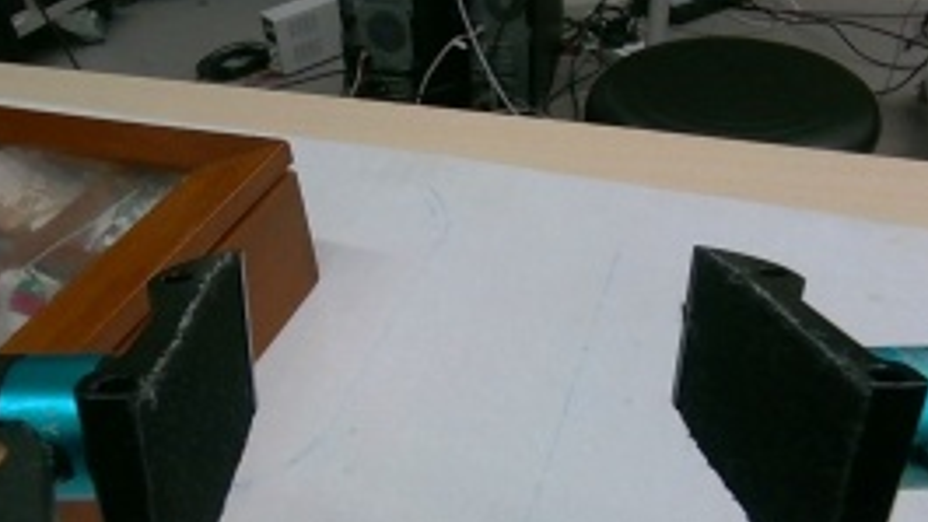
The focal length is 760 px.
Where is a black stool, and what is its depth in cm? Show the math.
Pixel: (737, 89)
Endpoints: (607, 73), (878, 104)
Size in the image = sqrt((878 - 607)^2 + (104 - 73)^2) = 273 px
Actual size: about 28.7 cm
Distance = focal length * actual size / size in the image = 760 * 28.7 / 273 = 79.9 cm
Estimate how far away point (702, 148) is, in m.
0.384
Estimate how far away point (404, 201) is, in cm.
34.4
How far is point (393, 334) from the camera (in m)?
0.282
